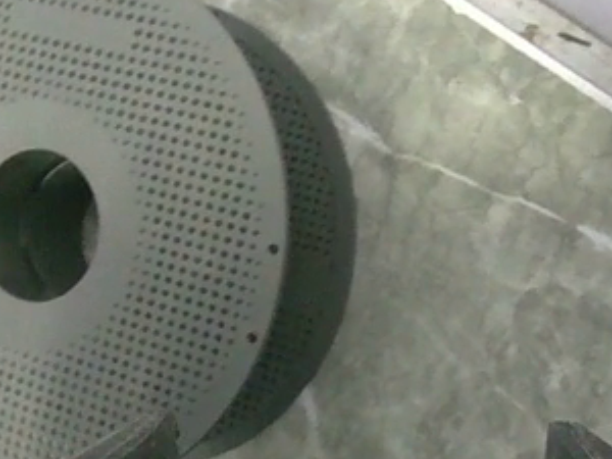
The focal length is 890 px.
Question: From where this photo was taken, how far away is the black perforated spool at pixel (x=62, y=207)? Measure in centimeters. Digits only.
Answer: 36.0

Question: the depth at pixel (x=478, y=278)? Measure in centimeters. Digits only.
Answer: 32.9

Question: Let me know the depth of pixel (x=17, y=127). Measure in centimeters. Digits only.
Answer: 33.3

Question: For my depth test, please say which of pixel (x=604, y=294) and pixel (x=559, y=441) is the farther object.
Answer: pixel (x=604, y=294)

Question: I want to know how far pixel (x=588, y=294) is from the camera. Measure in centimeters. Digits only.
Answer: 31.2

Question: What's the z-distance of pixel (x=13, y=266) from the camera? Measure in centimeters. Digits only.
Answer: 34.4

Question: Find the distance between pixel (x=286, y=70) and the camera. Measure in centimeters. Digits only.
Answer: 34.0

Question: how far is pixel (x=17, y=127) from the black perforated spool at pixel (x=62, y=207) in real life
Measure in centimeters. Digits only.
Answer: 3.9

